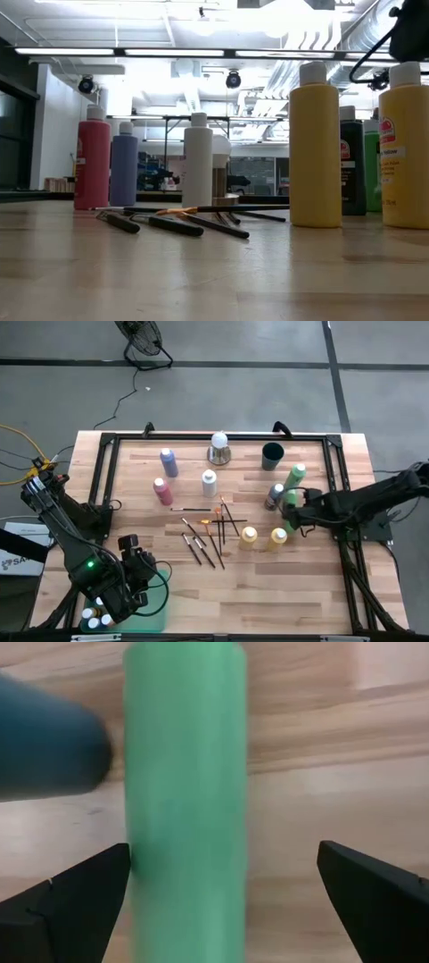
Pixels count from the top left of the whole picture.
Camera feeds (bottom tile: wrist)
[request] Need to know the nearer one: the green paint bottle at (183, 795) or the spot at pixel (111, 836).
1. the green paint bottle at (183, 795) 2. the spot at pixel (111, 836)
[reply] 1
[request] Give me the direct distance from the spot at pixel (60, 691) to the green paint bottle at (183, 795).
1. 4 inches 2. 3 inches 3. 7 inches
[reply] 1
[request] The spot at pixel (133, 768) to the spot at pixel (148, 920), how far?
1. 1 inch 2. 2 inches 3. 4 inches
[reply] 2
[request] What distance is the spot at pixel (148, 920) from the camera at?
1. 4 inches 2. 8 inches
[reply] 1
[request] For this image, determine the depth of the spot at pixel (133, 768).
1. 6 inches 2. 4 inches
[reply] 2
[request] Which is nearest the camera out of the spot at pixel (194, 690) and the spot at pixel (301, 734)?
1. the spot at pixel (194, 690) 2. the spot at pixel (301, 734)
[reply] 1
